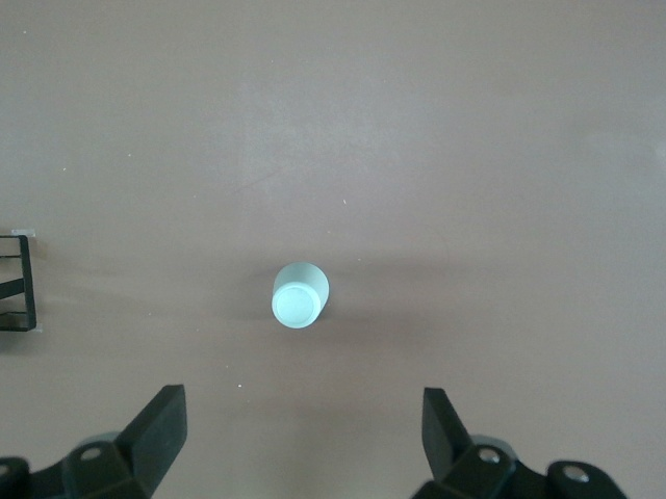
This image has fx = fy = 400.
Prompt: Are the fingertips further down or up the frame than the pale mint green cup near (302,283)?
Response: down

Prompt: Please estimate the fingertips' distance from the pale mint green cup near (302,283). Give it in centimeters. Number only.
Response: 30.4

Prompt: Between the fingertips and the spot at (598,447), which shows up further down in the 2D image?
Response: the spot at (598,447)

